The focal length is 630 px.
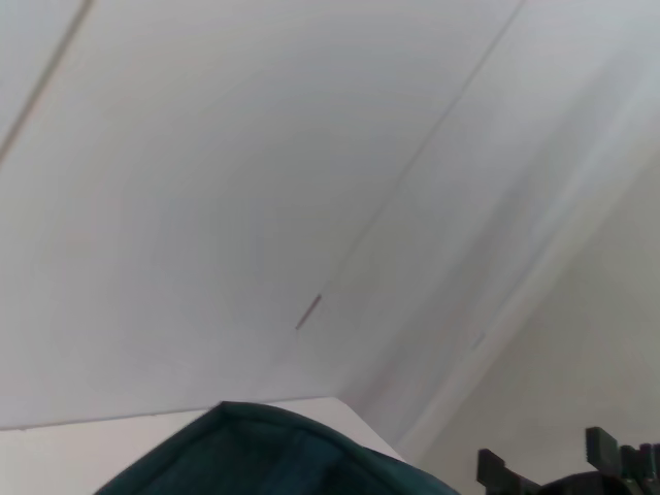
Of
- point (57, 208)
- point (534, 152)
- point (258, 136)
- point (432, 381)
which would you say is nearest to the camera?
point (57, 208)

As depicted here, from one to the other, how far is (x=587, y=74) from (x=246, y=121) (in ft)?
1.913

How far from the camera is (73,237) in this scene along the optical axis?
1.189ft

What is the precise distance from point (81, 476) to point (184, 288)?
144 mm

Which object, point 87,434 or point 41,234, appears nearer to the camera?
point 41,234

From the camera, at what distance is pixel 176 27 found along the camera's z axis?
324 millimetres

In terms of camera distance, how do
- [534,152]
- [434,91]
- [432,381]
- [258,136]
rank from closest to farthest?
1. [258,136]
2. [434,91]
3. [534,152]
4. [432,381]

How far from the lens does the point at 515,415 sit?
5.249 ft

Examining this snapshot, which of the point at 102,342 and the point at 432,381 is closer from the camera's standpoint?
the point at 102,342

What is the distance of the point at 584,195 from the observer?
121.8 centimetres

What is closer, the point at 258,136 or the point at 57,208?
the point at 57,208

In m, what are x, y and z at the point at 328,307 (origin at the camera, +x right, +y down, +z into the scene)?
(0.005, 0.062, 0.677)

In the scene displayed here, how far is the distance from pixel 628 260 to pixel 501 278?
57.9 centimetres

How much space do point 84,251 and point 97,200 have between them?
36 millimetres

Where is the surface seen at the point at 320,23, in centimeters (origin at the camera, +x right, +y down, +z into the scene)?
(-0.2, -14.4, 39.8)

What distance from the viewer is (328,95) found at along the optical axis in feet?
1.473

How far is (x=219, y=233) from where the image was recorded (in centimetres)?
45.7

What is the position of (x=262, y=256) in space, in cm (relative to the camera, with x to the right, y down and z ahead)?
(-5.0, 0.4, 51.7)

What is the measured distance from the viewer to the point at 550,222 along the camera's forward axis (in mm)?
1156

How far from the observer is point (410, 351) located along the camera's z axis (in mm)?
1009

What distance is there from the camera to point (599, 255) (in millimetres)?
1569

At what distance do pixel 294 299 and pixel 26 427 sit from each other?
10.07 inches

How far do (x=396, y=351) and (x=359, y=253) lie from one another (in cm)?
34.9
